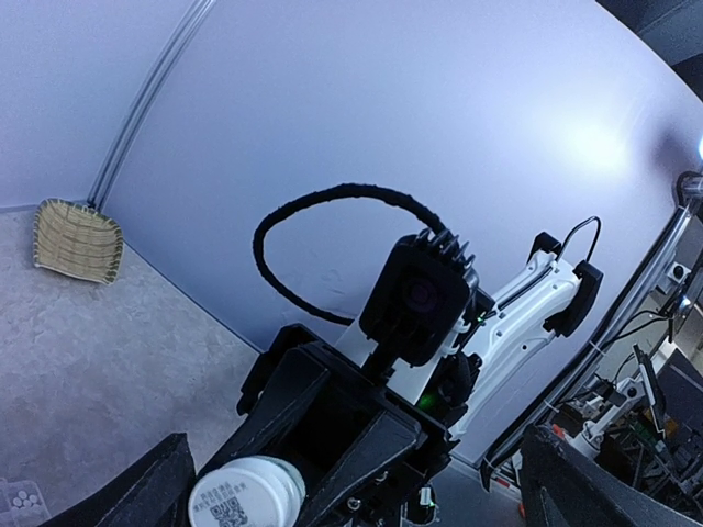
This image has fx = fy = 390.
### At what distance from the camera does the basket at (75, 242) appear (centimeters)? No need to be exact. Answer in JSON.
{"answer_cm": 55}

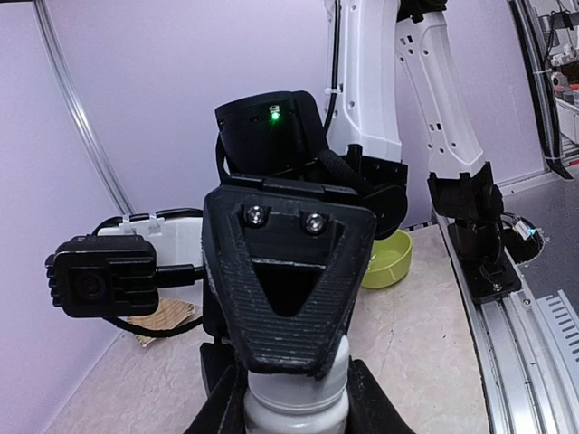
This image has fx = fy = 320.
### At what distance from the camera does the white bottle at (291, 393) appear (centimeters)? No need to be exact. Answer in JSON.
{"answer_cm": 6}

